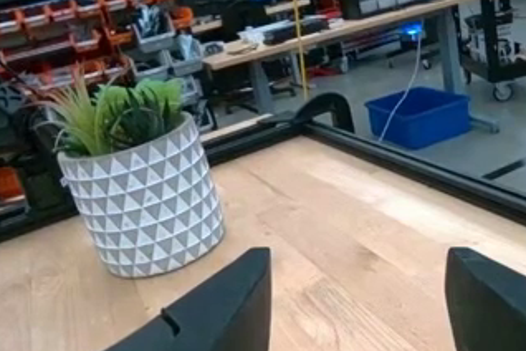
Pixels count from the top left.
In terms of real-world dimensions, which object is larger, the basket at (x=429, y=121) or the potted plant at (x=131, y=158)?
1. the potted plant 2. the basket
2.
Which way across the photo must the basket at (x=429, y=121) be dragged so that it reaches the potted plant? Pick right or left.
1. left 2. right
1.
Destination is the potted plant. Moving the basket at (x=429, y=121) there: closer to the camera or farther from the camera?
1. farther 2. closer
2.
